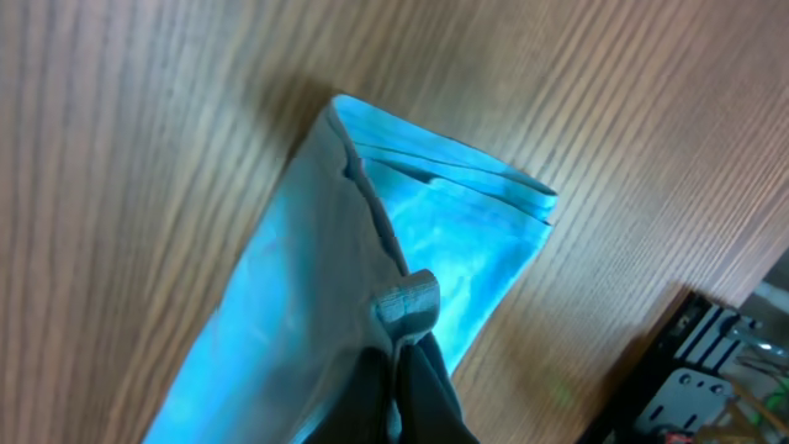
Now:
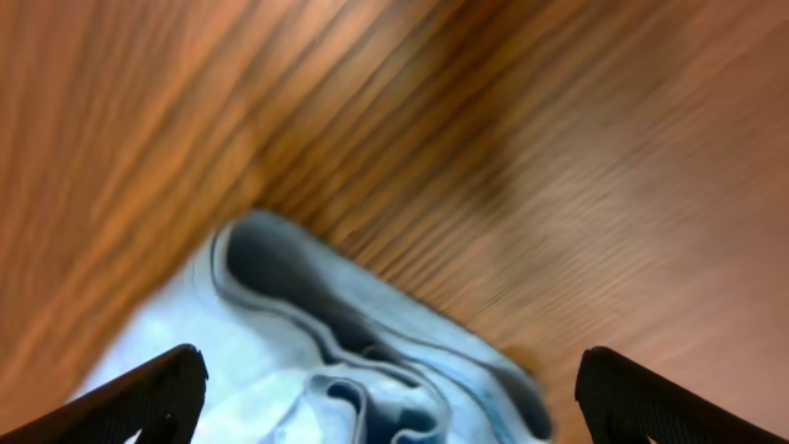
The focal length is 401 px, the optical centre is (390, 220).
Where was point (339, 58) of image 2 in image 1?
[255, 159]
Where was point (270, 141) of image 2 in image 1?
[234, 212]
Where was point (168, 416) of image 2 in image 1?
on the gripper
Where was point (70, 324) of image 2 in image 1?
[144, 381]
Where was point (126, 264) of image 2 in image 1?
[171, 320]
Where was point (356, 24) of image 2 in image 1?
[257, 141]
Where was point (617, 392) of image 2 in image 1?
on the gripper
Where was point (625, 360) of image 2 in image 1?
on the gripper
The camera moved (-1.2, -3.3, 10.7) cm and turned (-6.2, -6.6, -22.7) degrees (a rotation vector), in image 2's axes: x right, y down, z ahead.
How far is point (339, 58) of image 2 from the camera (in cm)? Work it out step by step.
In image 1: (255, 159)
Lens distortion: small
Corrected for the turn = (255, 159) rotated by (6.2, 6.6, 22.7) degrees = (343, 78)
Shift in y = 78 − 58 = 20 px
Pixels from centre = 78 − 220 = -142 px
Depth = (focal length × move down − pixels from centre × move ahead) ÷ shift = (401 × (-3.3) − (-142) × 10.7) ÷ 20 = (-1323.3 − (-1519.4)) ÷ 20 = 196.1 ÷ 20 = 9.8 cm
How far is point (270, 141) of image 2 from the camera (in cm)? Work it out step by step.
In image 1: (234, 212)
Lens distortion: small
Corrected for the turn = (234, 212) rotated by (6.2, 6.6, 22.7) degrees = (305, 121)
Shift in x = 305 − 270 = 35 px
Pixels from centre = 305 − 390 = -85 px
Depth = (focal length × move right − pixels from centre × move ahead) ÷ shift = (401 × (-1.2) − (-85) × 10.7) ÷ 35 = (-481.2 − (-909.5)) ÷ 35 = 428.3 ÷ 35 = 12.2 cm
